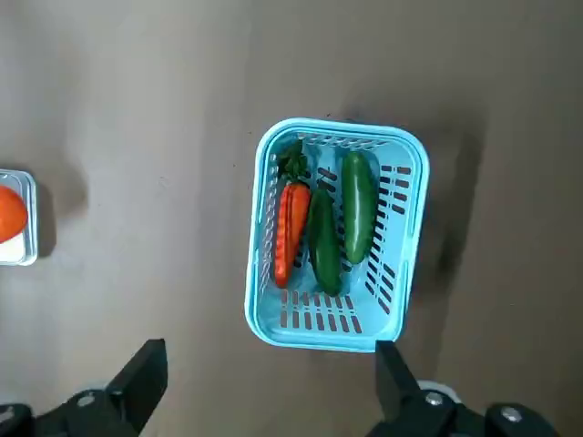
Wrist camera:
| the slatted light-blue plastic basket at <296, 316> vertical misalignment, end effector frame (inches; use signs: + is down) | 5 |
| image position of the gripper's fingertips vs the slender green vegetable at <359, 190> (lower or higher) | lower |
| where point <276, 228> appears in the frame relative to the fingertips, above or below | above |
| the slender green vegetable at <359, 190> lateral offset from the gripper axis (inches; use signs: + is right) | 4 |
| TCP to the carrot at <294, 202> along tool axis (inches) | 14 |
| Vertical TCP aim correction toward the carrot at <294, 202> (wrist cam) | up |
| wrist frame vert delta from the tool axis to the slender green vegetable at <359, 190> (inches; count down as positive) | -2 |
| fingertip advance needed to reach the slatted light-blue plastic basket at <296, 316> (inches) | 13 |
